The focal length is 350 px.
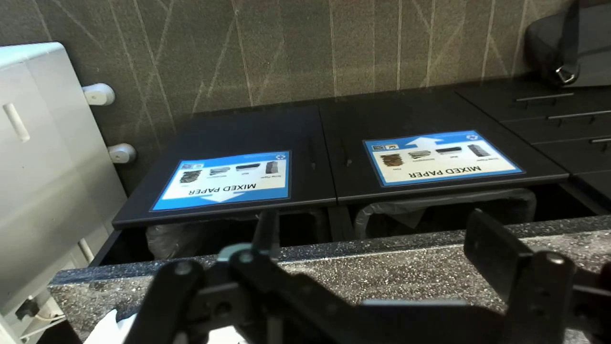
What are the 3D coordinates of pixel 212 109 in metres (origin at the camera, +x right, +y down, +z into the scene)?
(-0.348, -0.237, 1.287)

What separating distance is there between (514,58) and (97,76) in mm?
1446

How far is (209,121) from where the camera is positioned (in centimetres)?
116.1

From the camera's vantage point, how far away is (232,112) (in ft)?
4.21

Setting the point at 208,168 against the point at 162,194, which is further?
the point at 208,168

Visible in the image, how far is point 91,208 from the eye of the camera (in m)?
1.17

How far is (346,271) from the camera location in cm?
53.8

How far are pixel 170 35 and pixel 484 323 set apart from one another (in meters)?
1.27

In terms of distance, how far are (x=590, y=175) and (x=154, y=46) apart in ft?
4.05

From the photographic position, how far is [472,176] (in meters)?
0.70

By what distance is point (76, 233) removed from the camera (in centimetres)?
108.4

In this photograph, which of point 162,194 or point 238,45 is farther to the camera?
point 238,45

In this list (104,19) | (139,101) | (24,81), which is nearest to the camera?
(24,81)

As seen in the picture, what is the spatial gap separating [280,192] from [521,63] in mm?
1033

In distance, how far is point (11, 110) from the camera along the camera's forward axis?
35.32 inches

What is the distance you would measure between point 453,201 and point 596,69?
0.72 meters

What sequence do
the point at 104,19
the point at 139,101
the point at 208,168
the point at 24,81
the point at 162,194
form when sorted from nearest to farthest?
the point at 162,194 < the point at 208,168 < the point at 24,81 < the point at 104,19 < the point at 139,101

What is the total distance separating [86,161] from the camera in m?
1.18

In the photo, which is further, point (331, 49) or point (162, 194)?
point (331, 49)

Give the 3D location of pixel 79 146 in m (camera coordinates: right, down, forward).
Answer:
(-0.744, -0.089, 1.147)

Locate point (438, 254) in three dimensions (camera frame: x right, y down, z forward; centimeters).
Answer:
(19.7, 12.1, 52.6)

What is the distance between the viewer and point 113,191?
1.31 m

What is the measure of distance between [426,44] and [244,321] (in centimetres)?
125.0
